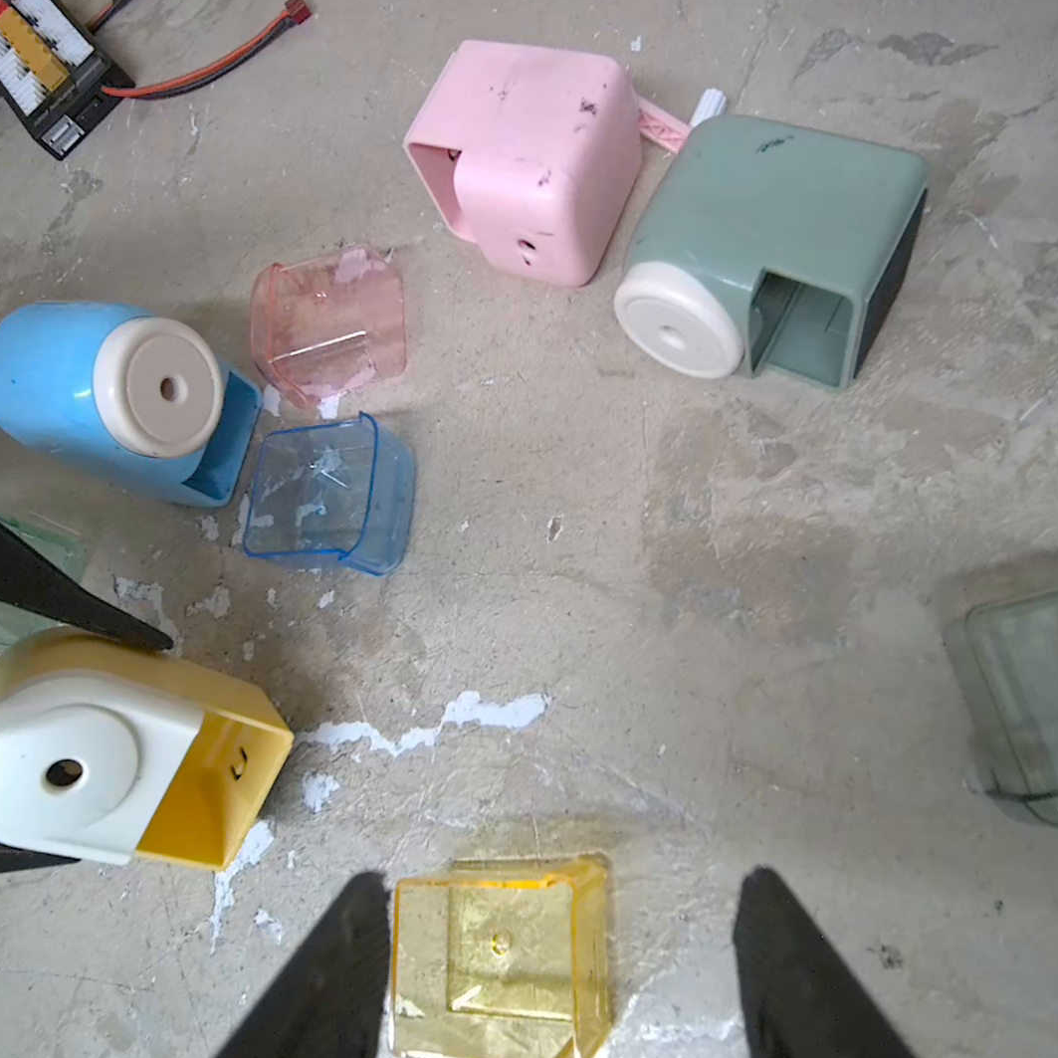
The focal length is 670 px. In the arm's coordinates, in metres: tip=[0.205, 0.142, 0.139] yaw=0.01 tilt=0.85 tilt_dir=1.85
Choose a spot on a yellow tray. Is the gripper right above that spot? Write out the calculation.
Yellow tray: pixel (501, 964)
Where the gripper would land: (677, 843)
Offset right in the picture: about -0.059 m
Offset up in the picture: about -0.035 m
Picture right, in the arm's axes = (cos(yaw), sin(yaw)) = (cos(0.01), sin(0.01)) = (1.000, 0.010)
Picture up, in the arm's axes = (-sin(yaw), cos(yaw)) = (-0.010, 1.000)
Move = offset right * picture right + offset up * picture up = -0.059 * (1.000, 0.010) + (-0.035) * (-0.010, 1.000) = (-0.059, -0.036) m
Target = tip + move = (0.205, 0.142) + (-0.059, -0.036) = (0.146, 0.106) m
Distance to move = sqrt((-0.059)^2 + (-0.036)^2) = 0.069 m
Lined up (within 0.02 m)? 0.069 >= 0.02, so no
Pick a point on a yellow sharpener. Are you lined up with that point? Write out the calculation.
Yellow sharpener: pixel (49, 748)
Where the gripper would land: (677, 843)
Offset right in the picture: about -0.158 m
Offset up in the picture: about 0.023 m
Picture right, in the arm's axes = (cos(yaw), sin(yaw)) = (cos(0.01), sin(0.01)) = (1.000, 0.010)
Picture up, in the arm's axes = (-sin(yaw), cos(yaw)) = (-0.010, 1.000)
Move = offset right * picture right + offset up * picture up = -0.158 * (1.000, 0.010) + 0.023 * (-0.010, 1.000) = (-0.158, 0.021) m
Target = tip + move = (0.205, 0.142) + (-0.158, 0.021) = (0.047, 0.163) m
Distance to move = sqrt((-0.158)^2 + 0.021^2) = 0.159 m
Lined up (within 0.02 m)? 0.159 >= 0.02, so no
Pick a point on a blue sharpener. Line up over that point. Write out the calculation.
Blue sharpener: pixel (71, 397)
Where the gripper would land: (677, 843)
Offset right in the picture: about -0.196 m
Offset up in the picture: about 0.134 m
Picture right, in the arm's axes = (cos(yaw), sin(yaw)) = (cos(0.01), sin(0.01)) = (1.000, 0.010)
Picture up, in the arm's axes = (-sin(yaw), cos(yaw)) = (-0.010, 1.000)
Move = offset right * picture right + offset up * picture up = -0.196 * (1.000, 0.010) + 0.134 * (-0.010, 1.000) = (-0.197, 0.132) m
Target = tip + move = (0.205, 0.142) + (-0.197, 0.132) = (0.008, 0.274) m
Distance to move = sqrt((-0.197)^2 + 0.132^2) = 0.237 m
Lined up before the move (within 0.02 m)? 0.237 >= 0.02, so no
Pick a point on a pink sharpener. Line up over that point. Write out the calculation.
Pink sharpener: pixel (525, 159)
Where the gripper would land: (677, 843)
Offset right in the picture: about -0.036 m
Offset up in the picture: about 0.213 m
Picture right, in the arm's axes = (cos(yaw), sin(yaw)) = (cos(0.01), sin(0.01)) = (1.000, 0.010)
Picture up, in the arm's axes = (-sin(yaw), cos(yaw)) = (-0.010, 1.000)
Move = offset right * picture right + offset up * picture up = -0.036 * (1.000, 0.010) + 0.213 * (-0.010, 1.000) = (-0.038, 0.213) m
Target = tip + move = (0.205, 0.142) + (-0.038, 0.213) = (0.167, 0.355) m
Distance to move = sqrt((-0.038)^2 + 0.213^2) = 0.216 m
Lined up before the move (within 0.02 m)? 0.216 >= 0.02, so no
